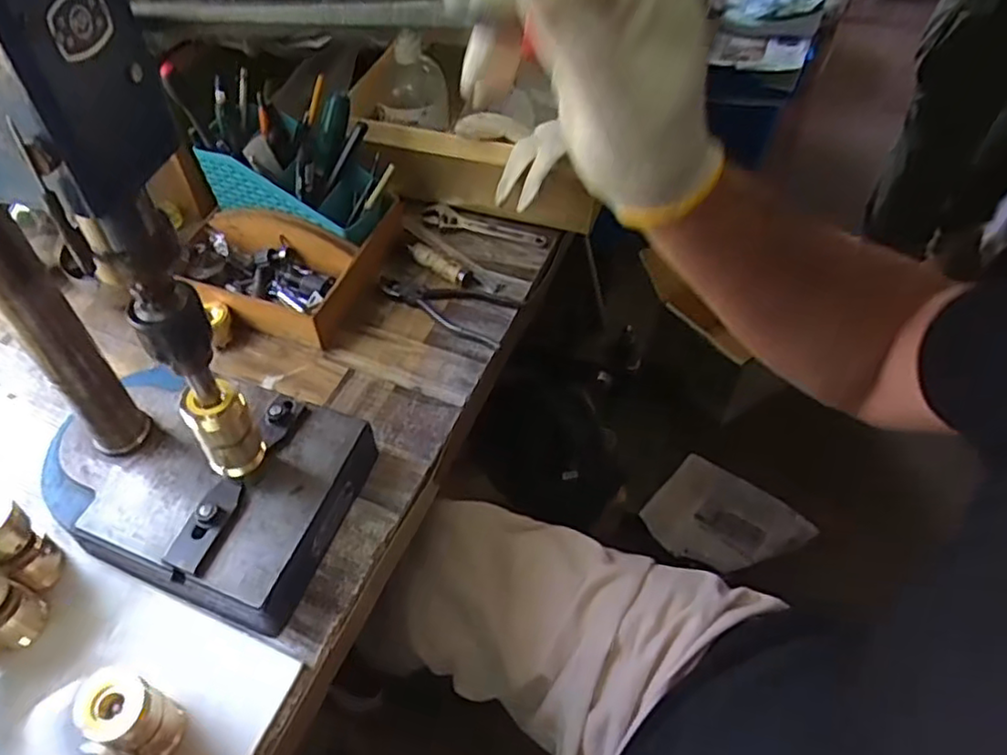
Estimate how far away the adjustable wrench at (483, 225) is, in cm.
73.5
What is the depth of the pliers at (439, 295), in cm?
67.4
